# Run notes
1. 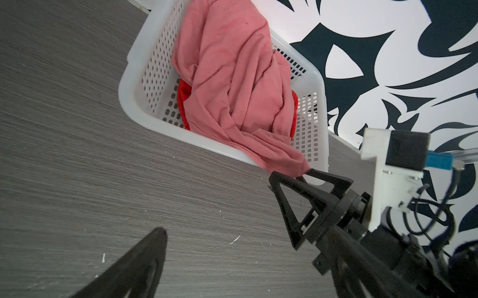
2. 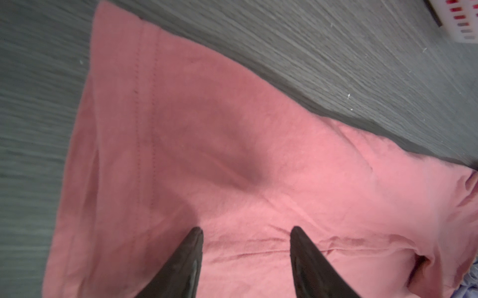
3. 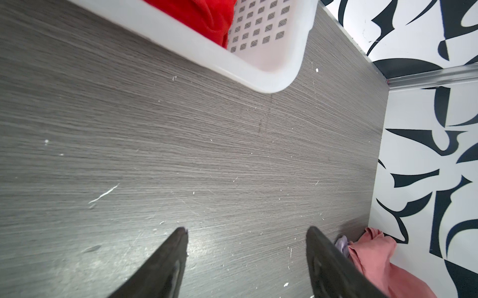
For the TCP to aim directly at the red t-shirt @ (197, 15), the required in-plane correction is 41 mm to the left and 116 mm up.
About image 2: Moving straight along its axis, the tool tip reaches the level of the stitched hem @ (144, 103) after 23 mm.
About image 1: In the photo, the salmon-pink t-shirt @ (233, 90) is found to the left of the gripper.
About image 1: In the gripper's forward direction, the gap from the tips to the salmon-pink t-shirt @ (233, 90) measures 227 mm.
